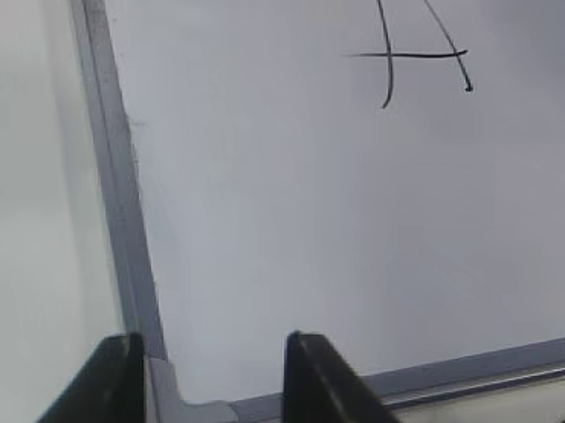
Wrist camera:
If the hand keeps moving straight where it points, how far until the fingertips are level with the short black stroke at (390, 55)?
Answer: 30.0 cm
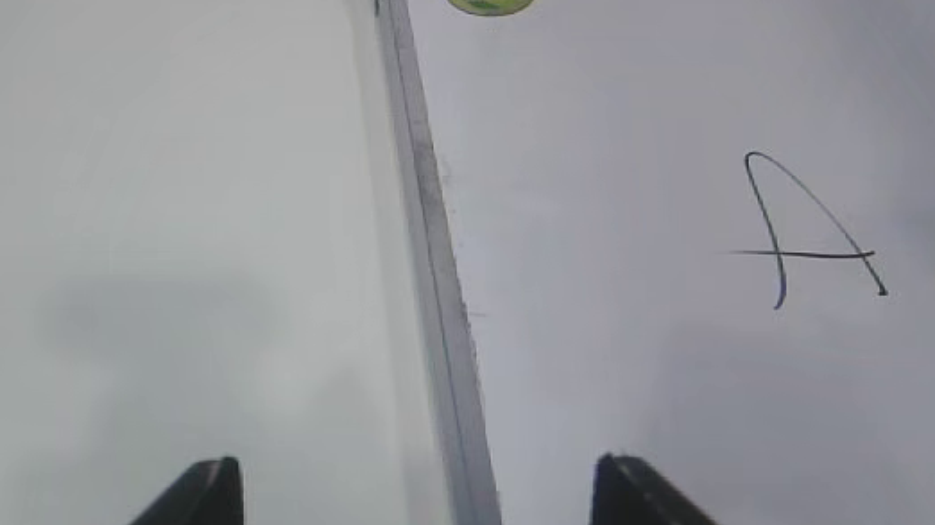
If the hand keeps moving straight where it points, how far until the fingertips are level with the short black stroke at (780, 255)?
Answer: 27.4 cm
